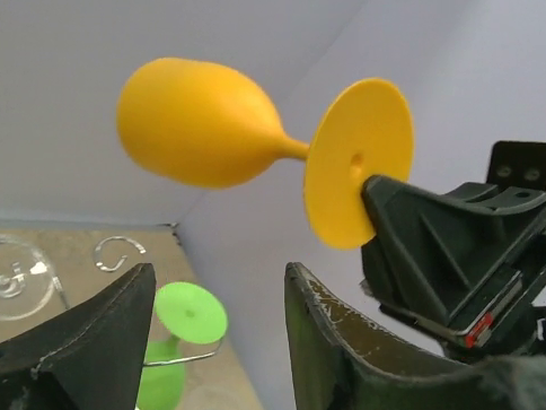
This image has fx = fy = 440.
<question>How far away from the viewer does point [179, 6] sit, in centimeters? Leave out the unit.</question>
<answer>63</answer>
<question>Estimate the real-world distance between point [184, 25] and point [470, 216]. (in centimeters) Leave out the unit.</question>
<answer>57</answer>
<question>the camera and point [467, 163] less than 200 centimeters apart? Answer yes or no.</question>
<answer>Yes.</answer>
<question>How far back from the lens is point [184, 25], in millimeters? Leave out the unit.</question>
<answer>663</answer>
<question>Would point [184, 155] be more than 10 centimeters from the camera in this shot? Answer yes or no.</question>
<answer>Yes.</answer>
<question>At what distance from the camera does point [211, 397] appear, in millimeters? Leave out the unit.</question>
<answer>796</answer>
